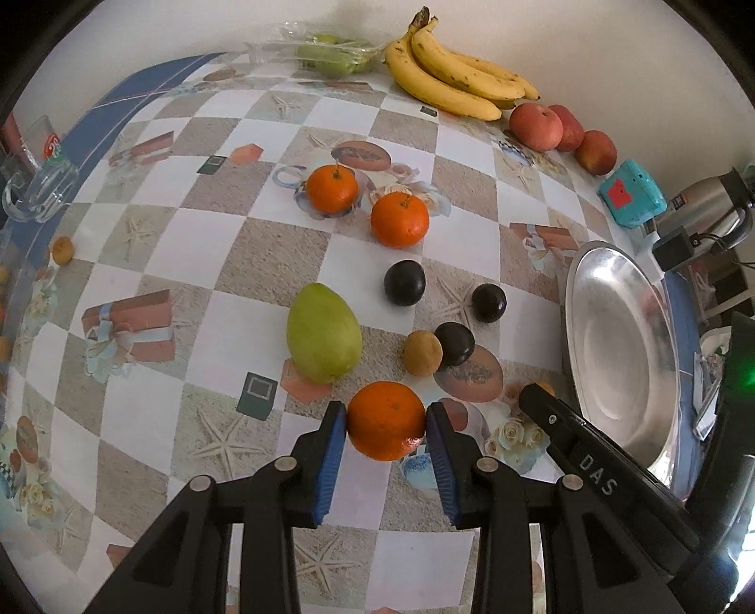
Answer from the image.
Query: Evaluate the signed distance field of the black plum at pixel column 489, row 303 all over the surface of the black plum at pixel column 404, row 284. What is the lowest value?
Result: 0.041 m.
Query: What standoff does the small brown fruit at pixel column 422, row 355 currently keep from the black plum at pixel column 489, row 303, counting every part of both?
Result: 0.044 m.
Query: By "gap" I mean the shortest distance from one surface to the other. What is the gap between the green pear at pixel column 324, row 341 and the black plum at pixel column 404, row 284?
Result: 0.035 m.
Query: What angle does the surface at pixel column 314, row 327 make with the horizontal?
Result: 11 degrees.
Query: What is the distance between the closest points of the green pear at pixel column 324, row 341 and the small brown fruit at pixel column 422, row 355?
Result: 0.028 m.
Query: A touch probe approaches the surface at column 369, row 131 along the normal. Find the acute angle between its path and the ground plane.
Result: 90 degrees.
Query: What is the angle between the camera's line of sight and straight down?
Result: 24 degrees.
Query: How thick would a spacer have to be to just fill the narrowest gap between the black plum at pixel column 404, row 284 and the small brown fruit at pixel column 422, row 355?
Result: 0.020 m.
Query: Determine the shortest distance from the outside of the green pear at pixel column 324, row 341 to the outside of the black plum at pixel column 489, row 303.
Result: 0.086 m.
